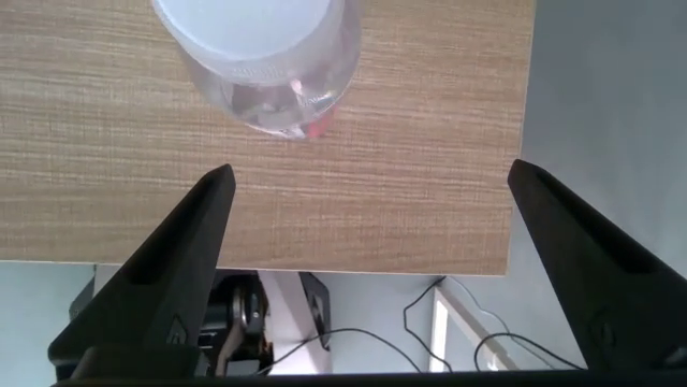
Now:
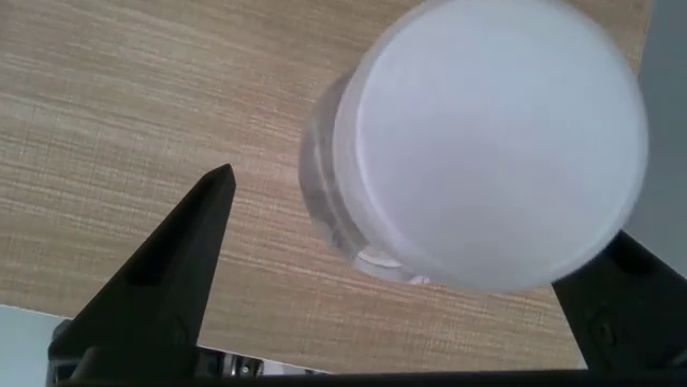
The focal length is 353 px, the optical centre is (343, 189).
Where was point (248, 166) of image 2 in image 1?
[192, 101]
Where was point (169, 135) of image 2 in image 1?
[112, 85]
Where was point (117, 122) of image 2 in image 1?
[60, 79]
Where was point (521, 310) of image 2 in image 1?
[458, 191]
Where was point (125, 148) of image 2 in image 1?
[74, 103]
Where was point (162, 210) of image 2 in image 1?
[122, 154]
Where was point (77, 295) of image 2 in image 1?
[67, 241]
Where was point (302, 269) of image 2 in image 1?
[260, 186]
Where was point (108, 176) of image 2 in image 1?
[66, 132]
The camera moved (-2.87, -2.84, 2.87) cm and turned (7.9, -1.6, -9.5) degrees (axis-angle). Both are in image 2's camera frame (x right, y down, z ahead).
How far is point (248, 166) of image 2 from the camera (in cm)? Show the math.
Match in image 1: (192, 101)
Lens distortion: small
With the camera's turn undone = (192, 101) rotated by (-7.9, 1.6, 9.5) degrees = (220, 130)
Disparity in y = 130 − 166 = -36 px
Pixels from centre = 130 − 189 = -59 px
Depth = (focal length × move down − pixels from centre × move ahead) / disparity = (353 × (-2.84) − (-59) × 2.87) / (-36) = (-1002.52 − (-169.33)) / (-36) = -833.19 / (-36) = 23.1 cm
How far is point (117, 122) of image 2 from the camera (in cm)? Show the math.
Match in image 1: (60, 79)
Lens distortion: small
With the camera's turn undone = (60, 79) rotated by (-7.9, 1.6, 9.5) degrees = (103, 91)
Disparity in y = 91 − 122 = -31 px
Pixels from centre = 91 − 189 = -98 px
Depth = (focal length × move down − pixels from centre × move ahead) / disparity = (353 × (-2.84) − (-98) × 2.87) / (-31) = (-1002.52 − (-281.26)) / (-31) = -721.26 / (-31) = 23.3 cm
